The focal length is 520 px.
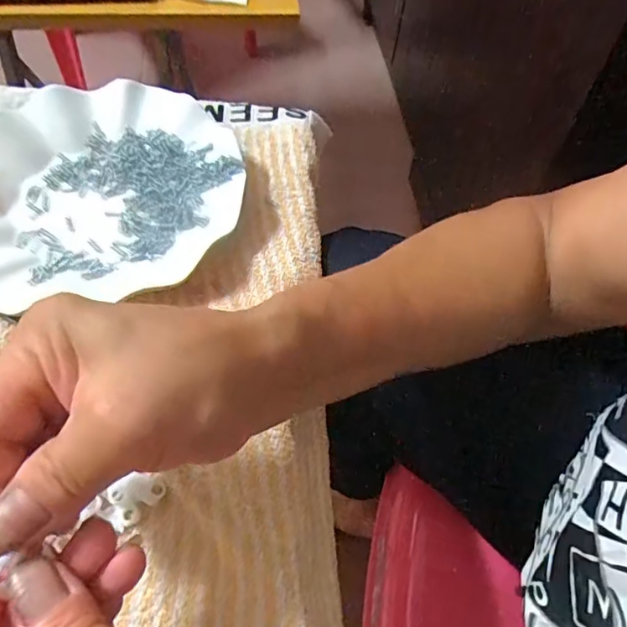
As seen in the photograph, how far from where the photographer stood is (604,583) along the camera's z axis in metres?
0.22

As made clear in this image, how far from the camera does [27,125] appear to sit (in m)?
0.35

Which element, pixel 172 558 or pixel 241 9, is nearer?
pixel 172 558

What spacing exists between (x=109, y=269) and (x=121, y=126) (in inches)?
4.76

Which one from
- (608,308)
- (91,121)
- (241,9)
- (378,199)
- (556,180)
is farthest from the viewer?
(378,199)

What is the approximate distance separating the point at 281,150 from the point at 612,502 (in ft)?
0.97

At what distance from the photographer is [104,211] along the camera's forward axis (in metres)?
0.33

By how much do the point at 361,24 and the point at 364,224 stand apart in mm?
644

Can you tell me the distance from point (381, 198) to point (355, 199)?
2.39 inches

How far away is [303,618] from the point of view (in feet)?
0.73

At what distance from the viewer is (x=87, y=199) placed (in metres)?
0.34

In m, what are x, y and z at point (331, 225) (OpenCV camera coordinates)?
(0.039, -0.191, 1.132)

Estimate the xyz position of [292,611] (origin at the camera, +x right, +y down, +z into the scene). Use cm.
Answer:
(-0.9, 13.1, 22.1)

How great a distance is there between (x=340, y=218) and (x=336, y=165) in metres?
0.11

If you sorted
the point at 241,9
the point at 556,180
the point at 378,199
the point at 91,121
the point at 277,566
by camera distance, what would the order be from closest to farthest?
the point at 277,566 < the point at 91,121 < the point at 241,9 < the point at 556,180 < the point at 378,199

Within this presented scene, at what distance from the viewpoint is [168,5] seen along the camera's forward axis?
0.49 meters

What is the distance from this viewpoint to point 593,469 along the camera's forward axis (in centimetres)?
24.4

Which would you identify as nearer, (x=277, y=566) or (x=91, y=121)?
(x=277, y=566)

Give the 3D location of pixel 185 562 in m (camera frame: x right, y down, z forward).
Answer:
(-0.057, 0.112, 0.227)

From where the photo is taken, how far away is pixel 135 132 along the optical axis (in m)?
0.36

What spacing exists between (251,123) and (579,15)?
385 mm

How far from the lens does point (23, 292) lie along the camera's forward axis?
0.927 ft

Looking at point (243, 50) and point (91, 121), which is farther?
point (243, 50)
